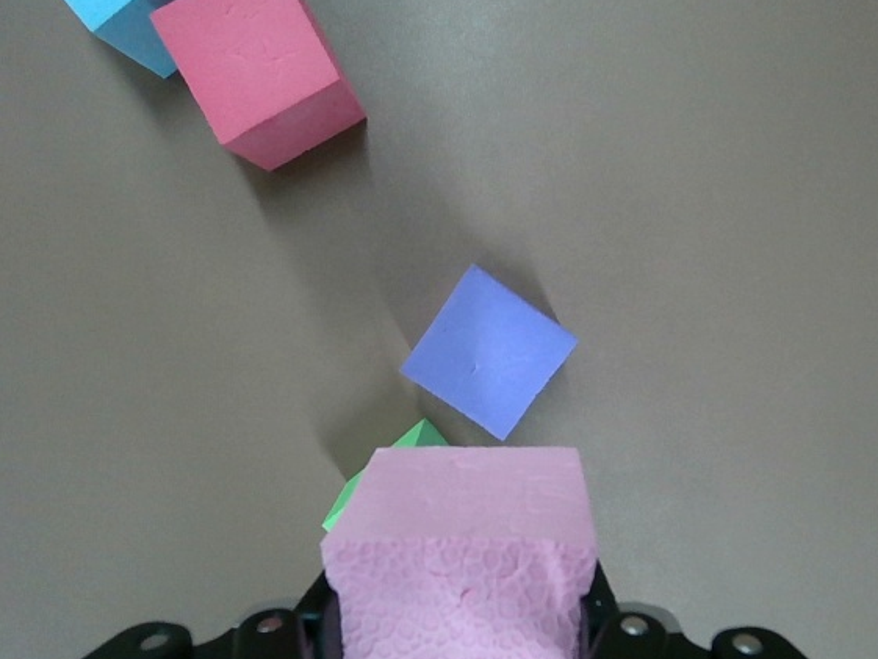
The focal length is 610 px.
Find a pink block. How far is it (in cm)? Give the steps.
Position in the image: (248, 47)
Opposite edges: (197, 99), (320, 31)
Size in the image = √((320 − 197)² + (99 − 31)²) = 141 px
Physical size ≈ 6.0 cm
Depth = focal length × physical size ÷ size in the image = 610 × 6.0 ÷ 141 = 26.0 cm
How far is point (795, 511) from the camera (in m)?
0.364
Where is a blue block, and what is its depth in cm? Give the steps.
Position in the image: (492, 349)
Opposite edges: (437, 318), (539, 391)
Size in the image = √((539 − 437)² + (391 − 318)²) = 125 px
Physical size ≈ 5.8 cm
Depth = focal length × physical size ÷ size in the image = 610 × 5.8 ÷ 125 = 28.3 cm
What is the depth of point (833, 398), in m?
0.354
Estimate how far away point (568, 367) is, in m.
0.344
